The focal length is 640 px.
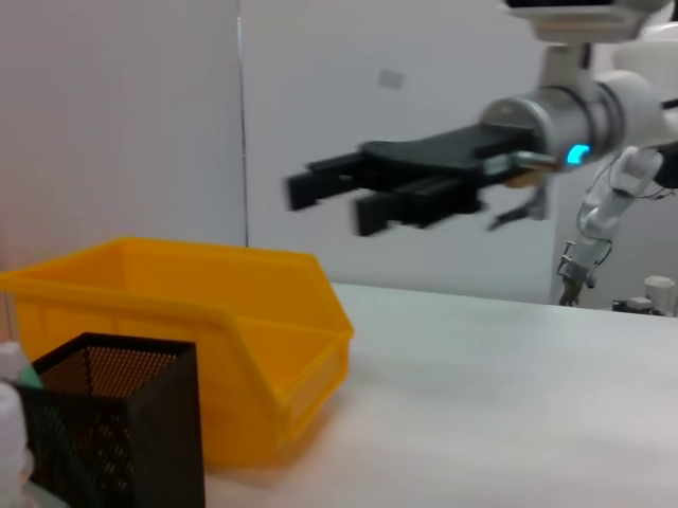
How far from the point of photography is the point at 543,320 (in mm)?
724

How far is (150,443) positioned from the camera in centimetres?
31.8

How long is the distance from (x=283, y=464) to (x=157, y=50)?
0.447 m

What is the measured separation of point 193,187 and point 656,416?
52.5 cm

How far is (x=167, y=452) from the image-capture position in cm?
33.5

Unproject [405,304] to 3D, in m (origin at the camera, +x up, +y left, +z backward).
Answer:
(-0.057, -0.088, -0.772)

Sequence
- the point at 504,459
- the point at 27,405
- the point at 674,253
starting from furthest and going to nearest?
1. the point at 674,253
2. the point at 504,459
3. the point at 27,405

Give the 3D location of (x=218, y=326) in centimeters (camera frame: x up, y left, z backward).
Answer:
(-4.3, 6.9, -39.7)

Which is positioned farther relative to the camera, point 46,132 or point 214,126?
point 214,126

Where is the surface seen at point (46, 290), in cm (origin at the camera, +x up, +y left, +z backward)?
(-2.3, 19.2, -43.7)

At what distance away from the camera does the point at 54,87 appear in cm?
54.6

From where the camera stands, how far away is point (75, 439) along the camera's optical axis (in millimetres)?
307

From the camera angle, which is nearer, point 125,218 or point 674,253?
point 125,218

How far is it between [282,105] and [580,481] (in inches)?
22.62

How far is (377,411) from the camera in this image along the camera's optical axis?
0.519 meters

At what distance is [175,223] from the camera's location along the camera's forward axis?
0.729 m

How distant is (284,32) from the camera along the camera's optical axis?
806 millimetres

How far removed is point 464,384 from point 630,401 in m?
0.134

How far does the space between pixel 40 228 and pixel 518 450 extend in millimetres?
418

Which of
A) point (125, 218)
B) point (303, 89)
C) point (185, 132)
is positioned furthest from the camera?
point (303, 89)

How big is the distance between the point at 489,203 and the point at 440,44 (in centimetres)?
19.7

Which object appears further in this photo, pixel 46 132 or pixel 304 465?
pixel 46 132

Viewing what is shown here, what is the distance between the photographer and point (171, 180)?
712 millimetres
